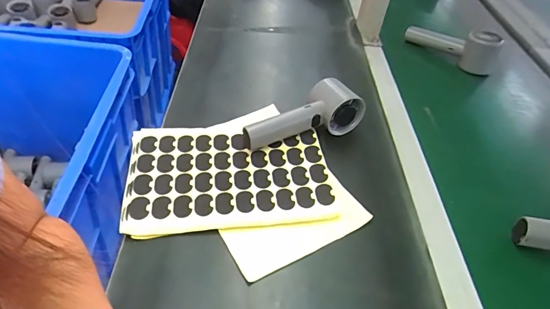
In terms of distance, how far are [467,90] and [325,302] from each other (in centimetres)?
55.4

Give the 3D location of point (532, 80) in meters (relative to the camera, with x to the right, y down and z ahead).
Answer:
(0.444, -0.127, 0.660)

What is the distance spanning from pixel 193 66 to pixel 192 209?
0.29 metres

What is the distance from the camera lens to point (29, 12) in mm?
992

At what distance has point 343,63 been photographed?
649 millimetres

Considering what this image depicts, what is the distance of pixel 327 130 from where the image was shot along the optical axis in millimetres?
503

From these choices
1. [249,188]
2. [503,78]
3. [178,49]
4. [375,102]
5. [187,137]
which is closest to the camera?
[249,188]

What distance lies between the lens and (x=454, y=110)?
2.545 ft

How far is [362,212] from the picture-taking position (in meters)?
0.41

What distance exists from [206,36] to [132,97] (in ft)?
0.85

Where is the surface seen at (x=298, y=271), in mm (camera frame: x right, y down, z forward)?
(22, 111, 366)

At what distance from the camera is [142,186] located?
1.402ft

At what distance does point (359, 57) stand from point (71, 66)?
23.34 inches

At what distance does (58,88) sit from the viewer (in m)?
0.83

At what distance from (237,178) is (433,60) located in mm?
487

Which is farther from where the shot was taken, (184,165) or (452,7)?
(452,7)

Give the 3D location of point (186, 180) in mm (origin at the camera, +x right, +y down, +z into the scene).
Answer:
(-101, 30, 435)

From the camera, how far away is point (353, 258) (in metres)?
0.38

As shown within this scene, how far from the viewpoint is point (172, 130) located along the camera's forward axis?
19.09 inches

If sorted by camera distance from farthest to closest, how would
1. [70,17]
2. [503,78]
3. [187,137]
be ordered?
[70,17]
[503,78]
[187,137]

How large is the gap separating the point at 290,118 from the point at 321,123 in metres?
0.04

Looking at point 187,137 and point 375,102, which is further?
point 375,102

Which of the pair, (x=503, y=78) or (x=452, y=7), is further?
(x=452, y=7)
